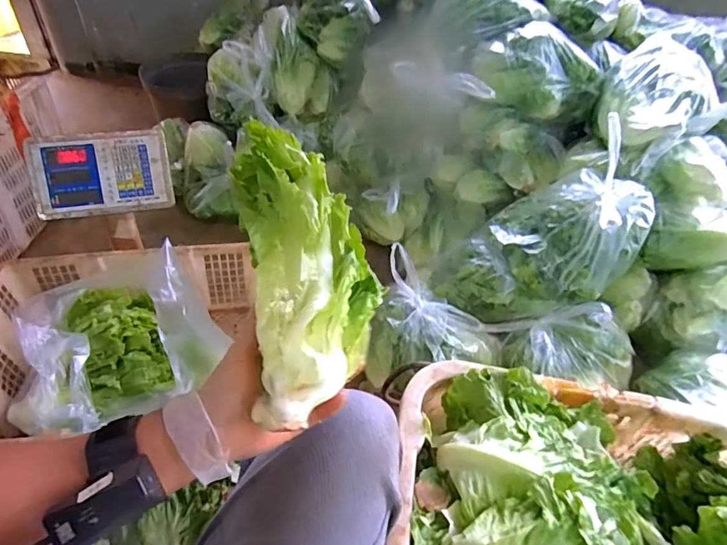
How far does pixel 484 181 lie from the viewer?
1.156 m

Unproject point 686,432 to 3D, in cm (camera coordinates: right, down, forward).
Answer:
(38.1, 19.1, 58.4)

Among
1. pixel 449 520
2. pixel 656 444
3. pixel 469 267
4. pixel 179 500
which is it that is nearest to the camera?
pixel 449 520

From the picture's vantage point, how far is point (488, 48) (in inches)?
42.15

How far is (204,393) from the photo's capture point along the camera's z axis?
34.4 centimetres

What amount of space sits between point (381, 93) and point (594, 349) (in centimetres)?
76.4

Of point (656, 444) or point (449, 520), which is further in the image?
point (656, 444)

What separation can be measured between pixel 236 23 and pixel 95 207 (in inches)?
35.14

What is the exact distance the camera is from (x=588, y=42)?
3.893 feet

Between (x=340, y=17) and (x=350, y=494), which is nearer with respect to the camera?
(x=350, y=494)

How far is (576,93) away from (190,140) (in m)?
0.966

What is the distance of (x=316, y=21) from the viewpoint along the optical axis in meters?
1.235

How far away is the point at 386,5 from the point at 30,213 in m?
1.091

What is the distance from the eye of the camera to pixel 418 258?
3.656 ft

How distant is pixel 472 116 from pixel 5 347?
3.606 ft

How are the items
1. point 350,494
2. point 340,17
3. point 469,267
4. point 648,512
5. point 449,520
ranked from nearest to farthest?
point 350,494, point 449,520, point 648,512, point 469,267, point 340,17

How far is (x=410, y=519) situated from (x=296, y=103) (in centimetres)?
116.2

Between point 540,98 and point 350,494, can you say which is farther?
point 540,98

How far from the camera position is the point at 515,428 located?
20.27 inches

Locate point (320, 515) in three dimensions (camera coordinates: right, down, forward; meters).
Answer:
(-0.040, 0.218, 0.404)

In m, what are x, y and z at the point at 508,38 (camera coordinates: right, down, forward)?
(0.328, -0.538, 1.079)

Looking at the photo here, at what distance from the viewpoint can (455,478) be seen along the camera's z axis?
19.02 inches

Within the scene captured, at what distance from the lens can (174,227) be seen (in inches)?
47.95
